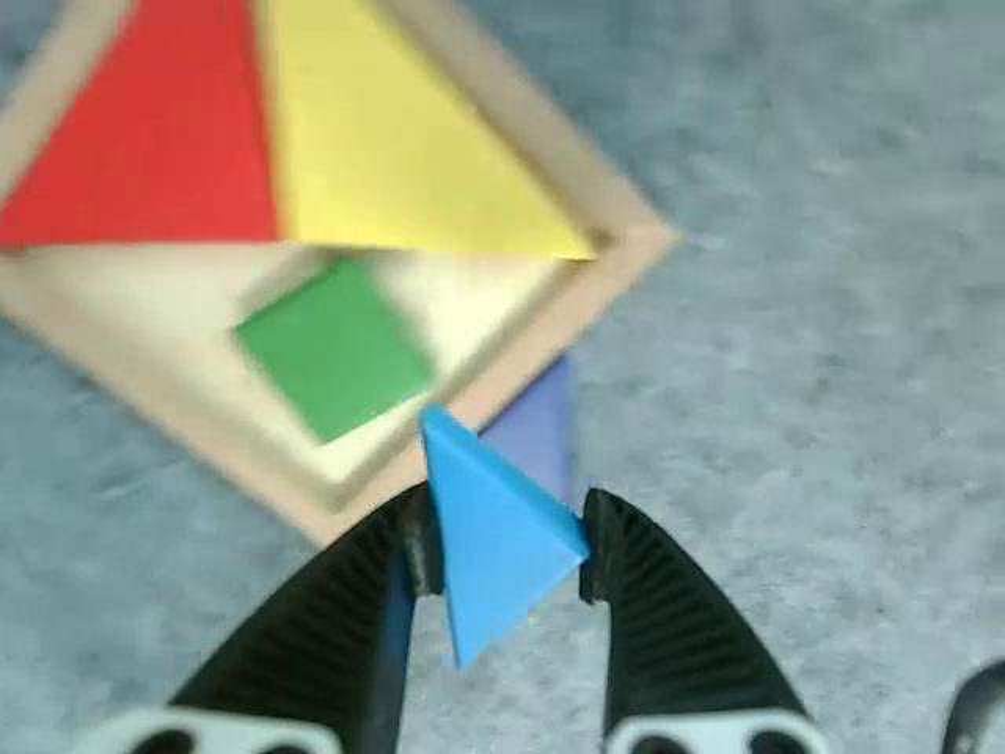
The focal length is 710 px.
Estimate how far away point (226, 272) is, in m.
0.167
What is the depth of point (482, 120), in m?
0.151
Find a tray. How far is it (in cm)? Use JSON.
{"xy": [621, 267], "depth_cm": 16.1}
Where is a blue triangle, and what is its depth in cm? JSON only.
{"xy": [489, 509], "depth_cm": 11.5}
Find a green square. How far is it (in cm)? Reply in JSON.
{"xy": [333, 351], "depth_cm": 16.6}
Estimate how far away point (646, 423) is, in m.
0.185
